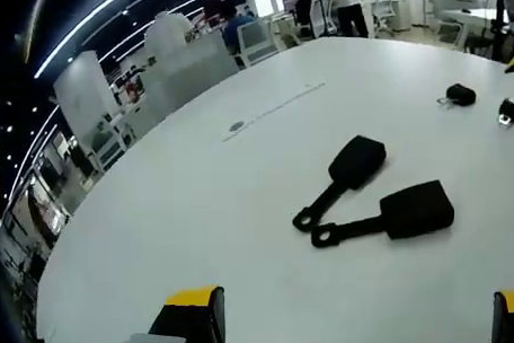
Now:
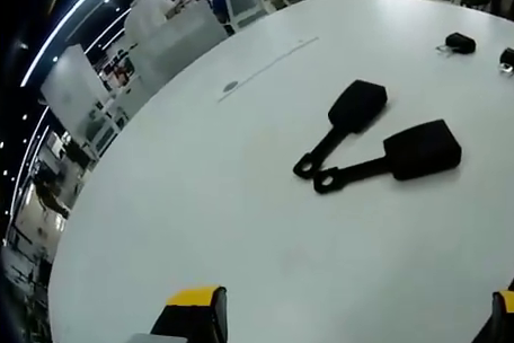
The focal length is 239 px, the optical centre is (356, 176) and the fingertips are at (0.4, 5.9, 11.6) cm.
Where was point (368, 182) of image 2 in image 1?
[363, 239]
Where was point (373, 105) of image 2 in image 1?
[372, 162]
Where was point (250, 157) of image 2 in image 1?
[251, 202]
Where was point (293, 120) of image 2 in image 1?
[295, 169]
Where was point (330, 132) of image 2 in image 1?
[330, 187]
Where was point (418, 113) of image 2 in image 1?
[416, 170]
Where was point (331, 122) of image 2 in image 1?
[332, 177]
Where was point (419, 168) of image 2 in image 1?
[413, 228]
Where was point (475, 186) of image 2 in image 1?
[465, 245]
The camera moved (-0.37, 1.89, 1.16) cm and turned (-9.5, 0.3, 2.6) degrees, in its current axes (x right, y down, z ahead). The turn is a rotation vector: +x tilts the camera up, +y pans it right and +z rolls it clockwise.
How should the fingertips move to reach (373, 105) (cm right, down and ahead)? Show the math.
Same point in image 1: (372, 162)
Lens distortion: too large to triangulate
Depth ≈ 29.2 cm
Right of the camera ≈ 2.2 cm
Down from the camera ≈ -8.9 cm
From the fingertips = (right, down, depth) - fingertips = (2.2, -8.9, 29.2) - (0.4, 5.9, 11.6) = (1.8, -14.8, 17.6) cm
Between the fingers? no
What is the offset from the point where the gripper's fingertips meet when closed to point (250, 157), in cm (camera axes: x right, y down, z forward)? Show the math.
Same point in image 1: (251, 202)
Lens distortion: too large to triangulate
Depth ≈ 29.7 cm
Right of the camera ≈ -14.1 cm
Down from the camera ≈ -2.5 cm
From the fingertips = (right, down, depth) - fingertips = (-14.1, -2.5, 29.7) - (0.4, 5.9, 11.6) = (-14.5, -8.4, 18.1) cm
Between the fingers? no
